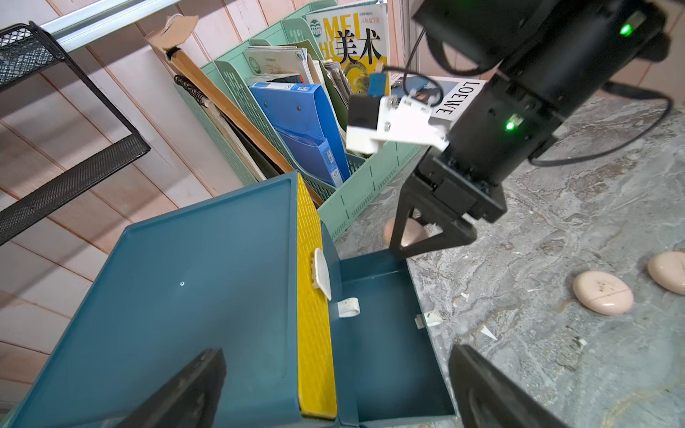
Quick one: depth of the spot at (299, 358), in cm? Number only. 12.9
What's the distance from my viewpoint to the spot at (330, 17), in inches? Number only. 17.8
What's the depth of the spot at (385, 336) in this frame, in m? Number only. 0.311
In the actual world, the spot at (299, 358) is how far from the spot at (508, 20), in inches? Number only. 7.4
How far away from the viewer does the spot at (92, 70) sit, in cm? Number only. 35.0
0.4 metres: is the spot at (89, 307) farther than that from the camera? no
